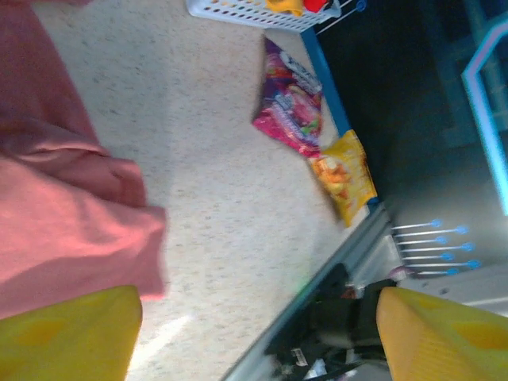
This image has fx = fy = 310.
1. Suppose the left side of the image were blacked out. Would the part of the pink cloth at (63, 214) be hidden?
yes
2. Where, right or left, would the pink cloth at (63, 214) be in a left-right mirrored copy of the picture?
right
